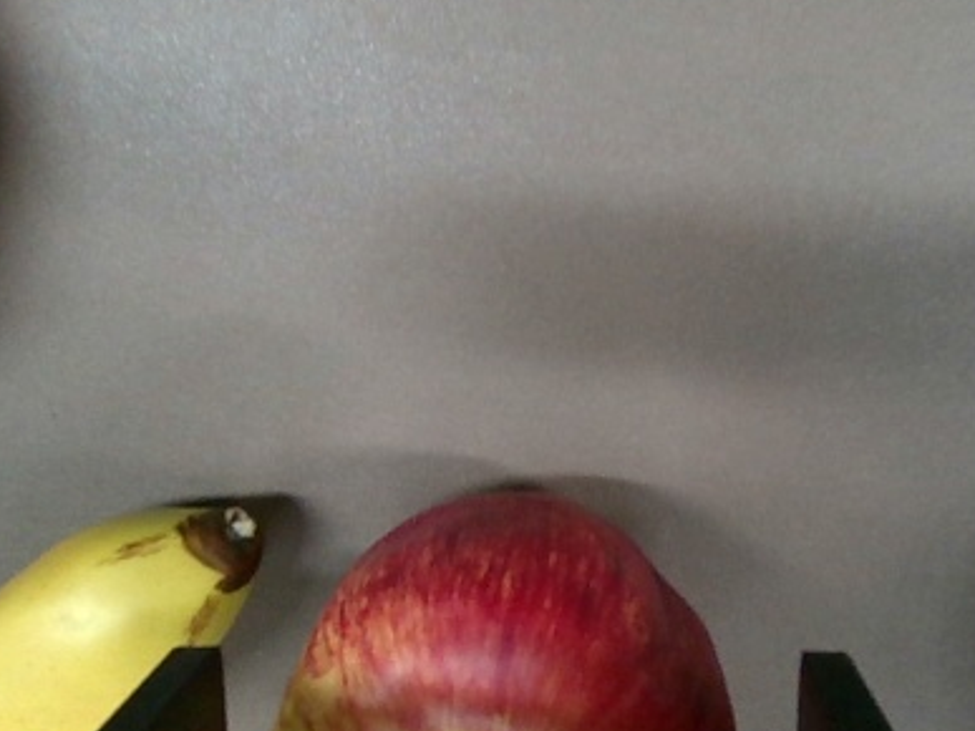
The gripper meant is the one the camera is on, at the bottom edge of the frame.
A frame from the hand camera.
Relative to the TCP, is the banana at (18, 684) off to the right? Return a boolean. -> false
